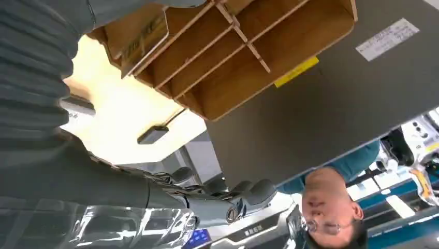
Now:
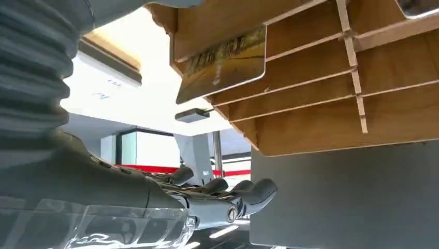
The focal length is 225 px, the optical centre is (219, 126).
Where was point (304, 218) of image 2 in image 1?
[266, 163]
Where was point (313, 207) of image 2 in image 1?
[270, 152]
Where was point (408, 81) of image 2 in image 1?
[269, 22]
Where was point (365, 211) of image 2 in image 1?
[304, 137]
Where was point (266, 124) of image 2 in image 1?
[205, 97]
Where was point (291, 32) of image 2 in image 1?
[184, 13]
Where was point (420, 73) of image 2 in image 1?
[273, 15]
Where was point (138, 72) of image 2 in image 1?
[88, 101]
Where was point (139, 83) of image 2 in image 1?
[92, 110]
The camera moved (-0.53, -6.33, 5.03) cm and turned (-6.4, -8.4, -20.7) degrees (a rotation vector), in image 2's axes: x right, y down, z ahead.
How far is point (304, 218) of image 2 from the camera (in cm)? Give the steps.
Match in image 1: (266, 163)
Lens distortion: small
With the camera's turn undone = (266, 163) rotated by (6.4, 8.4, 20.7) degrees = (288, 159)
Shift in y = 159 - 218 = -59 px
Pixels from centre = 159 - 126 = 33 px
Depth = (focal length · move down - pixels from centre · move ahead) / shift = (225 · (-6.33) - 33 · 5.03) / (-59) = (-1424.25 - 165.99) / (-59) = -1590.24 / (-59) = 27.0 cm
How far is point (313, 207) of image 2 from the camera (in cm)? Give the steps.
Match in image 1: (270, 152)
Lens distortion: small
With the camera's turn undone = (270, 152) rotated by (6.4, 8.4, 20.7) degrees = (296, 151)
Shift in y = 151 - 207 = -56 px
Pixels from centre = 151 - 126 = 25 px
Depth = (focal length · move down - pixels from centre · move ahead) / shift = (225 · (-6.33) - 25 · 5.03) / (-56) = (-1424.25 - 125.75) / (-56) = -1550 / (-56) = 27.7 cm
